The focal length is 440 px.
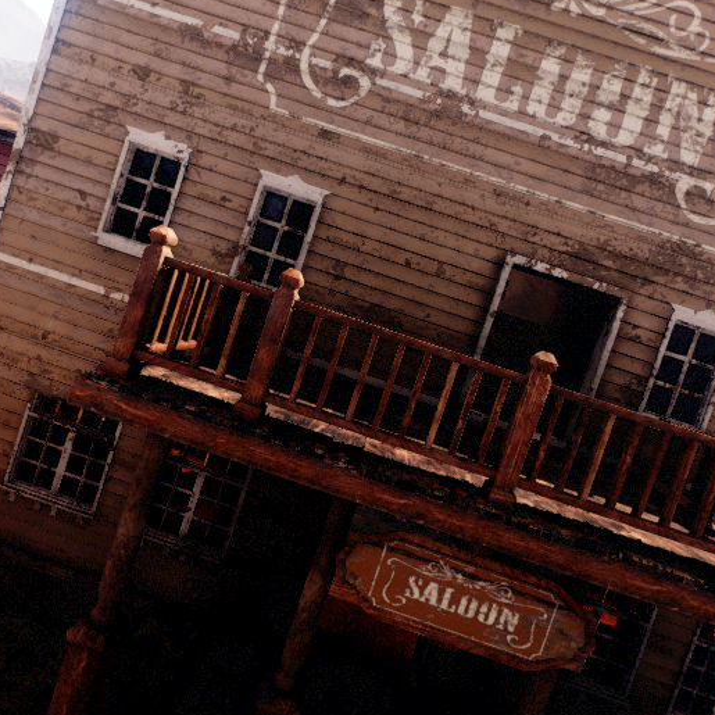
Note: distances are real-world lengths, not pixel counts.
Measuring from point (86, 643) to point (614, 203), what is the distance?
297 inches

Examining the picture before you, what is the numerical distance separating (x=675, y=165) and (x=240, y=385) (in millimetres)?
6468

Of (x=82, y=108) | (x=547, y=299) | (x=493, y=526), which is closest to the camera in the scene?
(x=493, y=526)

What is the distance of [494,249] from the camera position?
19.9ft

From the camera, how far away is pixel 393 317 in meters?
6.23

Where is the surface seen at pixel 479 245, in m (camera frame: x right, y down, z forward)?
(1.72, -1.58, 6.08)

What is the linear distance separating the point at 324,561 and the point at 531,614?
1.58 m

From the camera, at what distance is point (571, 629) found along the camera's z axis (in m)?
3.07

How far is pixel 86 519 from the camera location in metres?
6.76

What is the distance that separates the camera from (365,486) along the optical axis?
3.09 meters

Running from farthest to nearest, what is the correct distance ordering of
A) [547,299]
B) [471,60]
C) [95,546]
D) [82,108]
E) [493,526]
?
[547,299] > [95,546] > [82,108] > [471,60] > [493,526]

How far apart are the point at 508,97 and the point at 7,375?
322 inches

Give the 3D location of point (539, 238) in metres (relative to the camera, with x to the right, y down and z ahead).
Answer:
(2.54, -1.67, 6.01)

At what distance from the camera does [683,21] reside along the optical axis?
567 cm

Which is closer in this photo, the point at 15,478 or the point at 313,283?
the point at 313,283

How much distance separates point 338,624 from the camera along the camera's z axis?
7462mm

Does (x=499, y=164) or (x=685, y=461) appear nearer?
(x=685, y=461)

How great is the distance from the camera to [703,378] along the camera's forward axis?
11.0m

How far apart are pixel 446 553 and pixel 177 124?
6440 mm

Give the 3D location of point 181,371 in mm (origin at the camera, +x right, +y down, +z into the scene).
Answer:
(-1263, 91, 3263)

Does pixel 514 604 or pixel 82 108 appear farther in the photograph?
pixel 82 108

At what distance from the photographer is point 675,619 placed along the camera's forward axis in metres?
6.27

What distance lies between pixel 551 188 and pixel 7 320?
26.3ft
